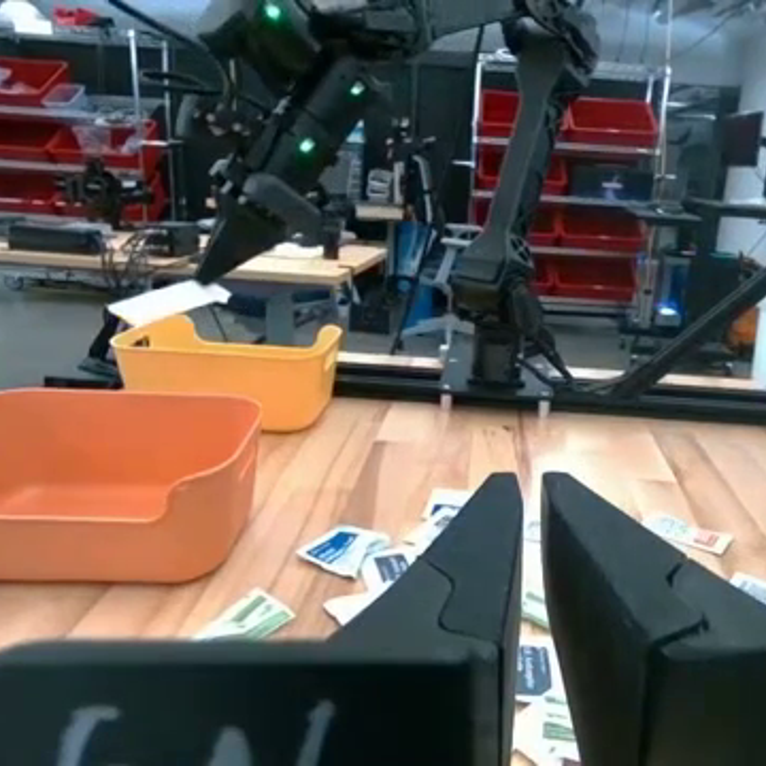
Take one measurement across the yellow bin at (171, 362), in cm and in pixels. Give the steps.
Physical size ~ 19.4 cm
Opposite edges: (118, 365), (332, 381)
Apparent size = sqrt((332 - 118)**2 + (381 - 365)**2) = 215 px
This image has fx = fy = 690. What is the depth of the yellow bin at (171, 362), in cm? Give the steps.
Depth = focal length * physical size / apparent size = 690 * 19.4 / 215 = 62.3 cm
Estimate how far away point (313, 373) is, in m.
0.649
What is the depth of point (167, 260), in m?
2.004
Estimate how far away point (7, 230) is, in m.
2.186
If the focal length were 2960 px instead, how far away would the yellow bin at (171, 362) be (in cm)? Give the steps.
Depth = focal length * physical size / apparent size = 2960 * 19.4 / 215 = 267.1 cm
